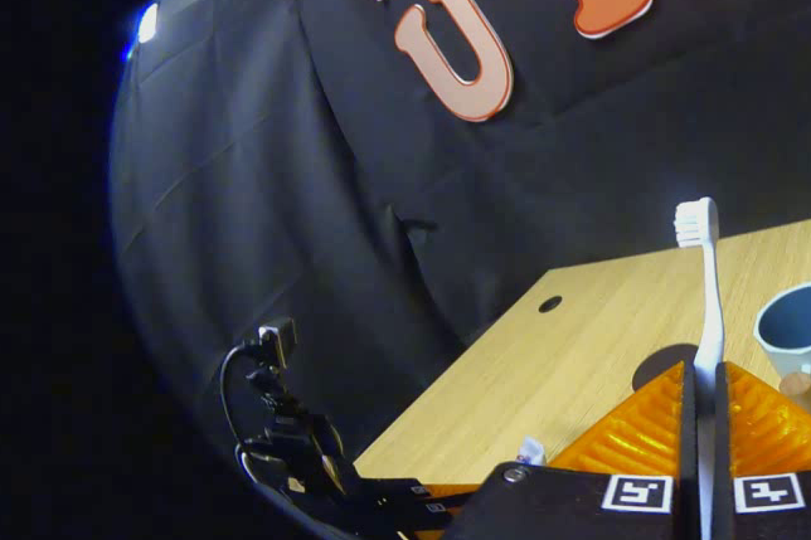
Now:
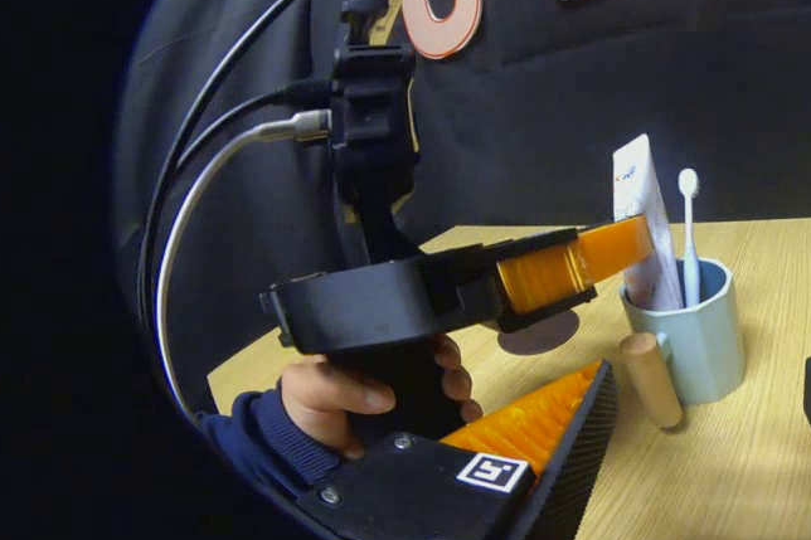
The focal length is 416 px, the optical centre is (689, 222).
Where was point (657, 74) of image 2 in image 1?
[720, 92]
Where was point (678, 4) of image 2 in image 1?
[718, 18]
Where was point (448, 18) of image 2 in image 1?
[478, 79]
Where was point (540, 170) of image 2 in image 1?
[627, 205]
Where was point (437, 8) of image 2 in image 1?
[462, 71]
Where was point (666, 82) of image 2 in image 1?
[732, 98]
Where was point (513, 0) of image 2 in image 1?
[540, 48]
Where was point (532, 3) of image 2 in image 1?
[562, 47]
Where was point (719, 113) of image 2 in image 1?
[794, 119]
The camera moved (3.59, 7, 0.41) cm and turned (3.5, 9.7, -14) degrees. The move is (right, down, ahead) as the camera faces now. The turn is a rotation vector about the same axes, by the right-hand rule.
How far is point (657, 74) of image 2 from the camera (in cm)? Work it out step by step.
In image 1: (720, 92)
Lens distortion: too large to triangulate
Estimated depth ≈ 52.8 cm
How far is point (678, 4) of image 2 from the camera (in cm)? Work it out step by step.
In image 1: (718, 18)
Lens distortion: too large to triangulate
Estimated depth ≈ 47.0 cm
